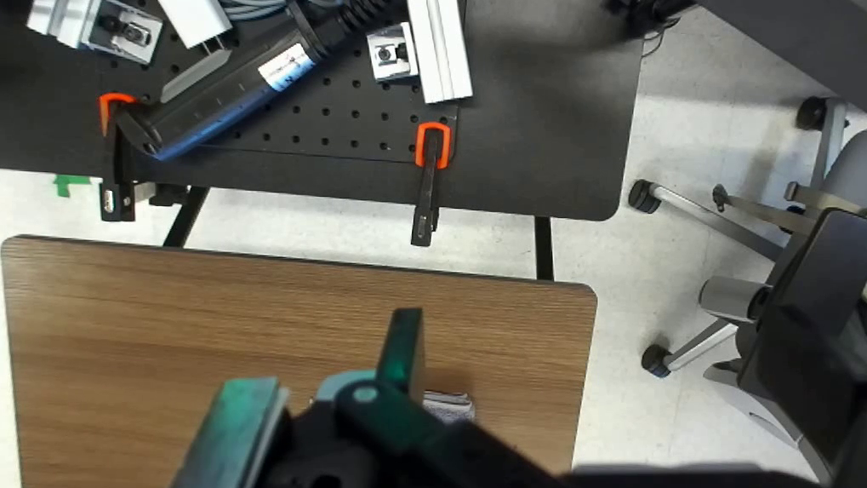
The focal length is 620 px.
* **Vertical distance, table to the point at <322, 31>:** 1.4 in
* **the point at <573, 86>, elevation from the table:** 0.0 in
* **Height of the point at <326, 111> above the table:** 0.0 in
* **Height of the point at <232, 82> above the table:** 1.6 in
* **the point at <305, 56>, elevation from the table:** 1.5 in
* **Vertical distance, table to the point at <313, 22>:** 0.8 in
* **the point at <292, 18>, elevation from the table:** 0.6 in
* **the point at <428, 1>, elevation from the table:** 1.0 in
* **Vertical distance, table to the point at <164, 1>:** 1.4 in
